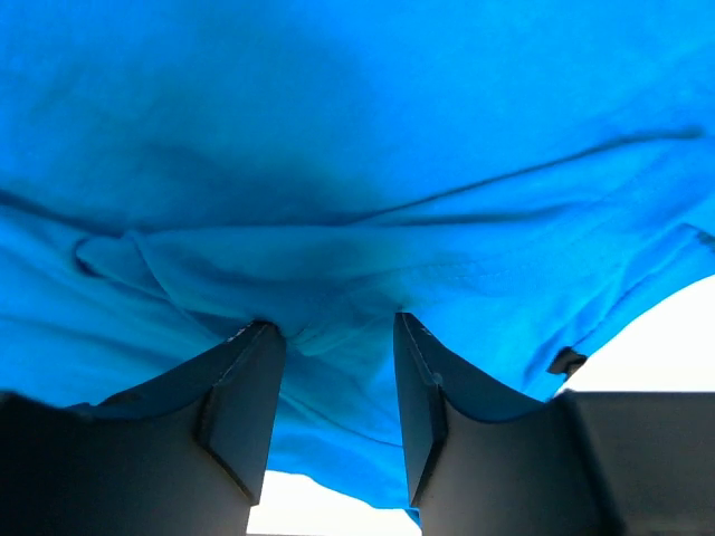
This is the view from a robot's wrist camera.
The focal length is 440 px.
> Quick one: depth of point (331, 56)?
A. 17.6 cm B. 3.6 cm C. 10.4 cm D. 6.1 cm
C. 10.4 cm
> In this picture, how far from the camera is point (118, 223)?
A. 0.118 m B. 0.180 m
A. 0.118 m
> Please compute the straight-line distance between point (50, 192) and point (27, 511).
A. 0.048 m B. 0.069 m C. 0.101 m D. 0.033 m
C. 0.101 m
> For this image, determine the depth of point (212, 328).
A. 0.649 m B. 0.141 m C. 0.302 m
B. 0.141 m
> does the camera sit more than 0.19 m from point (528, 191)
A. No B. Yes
A. No
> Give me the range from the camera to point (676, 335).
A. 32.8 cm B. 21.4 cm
B. 21.4 cm
